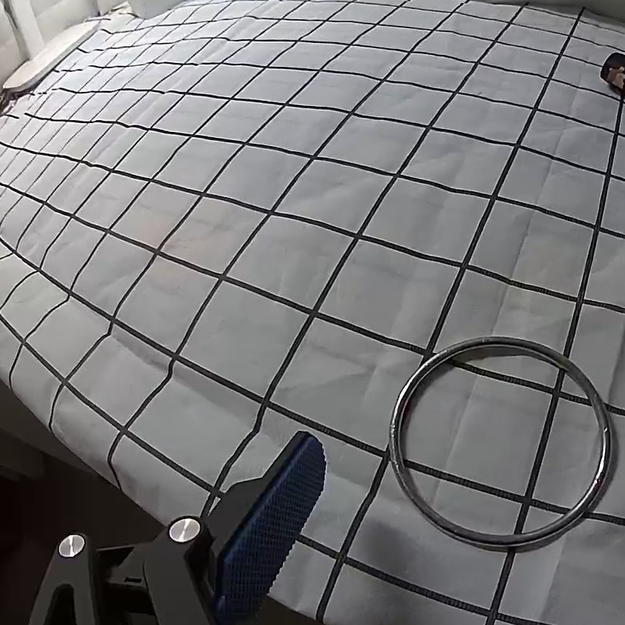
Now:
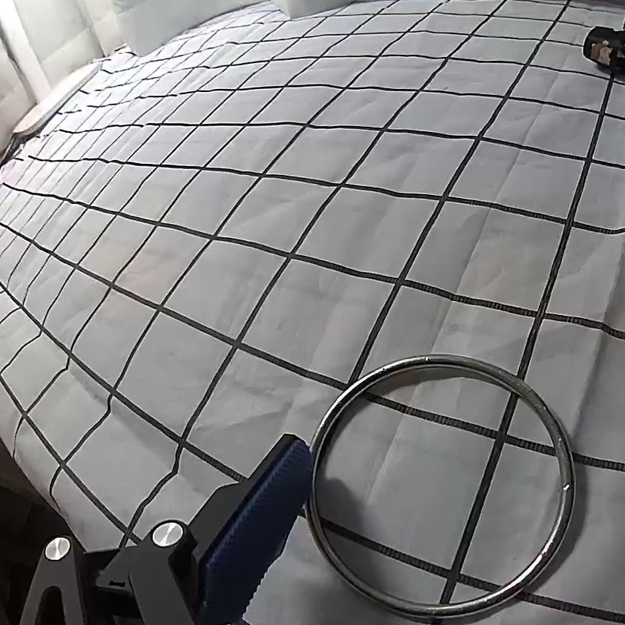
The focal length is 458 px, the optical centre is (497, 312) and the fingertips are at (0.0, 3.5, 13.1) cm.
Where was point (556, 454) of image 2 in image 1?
[598, 407]
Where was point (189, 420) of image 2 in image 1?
[271, 381]
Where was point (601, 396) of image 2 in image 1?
out of view
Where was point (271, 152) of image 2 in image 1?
[319, 135]
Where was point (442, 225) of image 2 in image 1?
[494, 221]
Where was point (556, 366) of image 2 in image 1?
[595, 340]
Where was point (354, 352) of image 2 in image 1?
[430, 323]
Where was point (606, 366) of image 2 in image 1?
out of view
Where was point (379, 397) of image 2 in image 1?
[459, 363]
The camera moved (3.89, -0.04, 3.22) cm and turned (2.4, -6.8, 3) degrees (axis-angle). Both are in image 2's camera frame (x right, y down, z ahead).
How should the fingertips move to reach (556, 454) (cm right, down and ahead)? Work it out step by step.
In image 1: (598, 407)
Lens distortion: small
With the camera's turn undone = (598, 407) rotated by (-2.4, 6.8, -3) degrees = (664, 424)
Shift in x = 664 - 556 = 108 px
Pixels from centre = 664 - 497 = 167 px
Depth = (focal length * move right - pixels from centre * move ahead) / shift = (458 * 3.89 - 167 * 3.22) / 108 = (1781.62 - 537.74) / 108 = 1243.88 / 108 = 11.5 cm
Right of the camera = (x - centre x) * depth / focal length = (556 - 497) * 11.5 / 458 = 1.5 cm
Down from the camera = (y - centre y) * depth / focal length = (454 - 312) * 11.5 / 458 = 3.6 cm
From the fingertips = (right, down, depth) - fingertips = (1.5, 3.6, 11.5) - (0.0, 3.5, 13.1) = (1.5, 0.1, -1.6) cm
Is that point where the fingertips would close? yes
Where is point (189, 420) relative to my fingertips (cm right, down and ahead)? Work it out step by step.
In image 1: (271, 381)
Lens distortion: too large to triangulate
Depth ≈ 12.0 cm
Right of the camera ≈ -9.9 cm
Down from the camera ≈ 3.5 cm
From the fingertips = (right, down, depth) - fingertips = (-9.9, 3.5, 12.0) - (0.0, 3.5, 13.1) = (-9.9, 0.0, -1.1) cm
Is that point where the fingertips would close? no
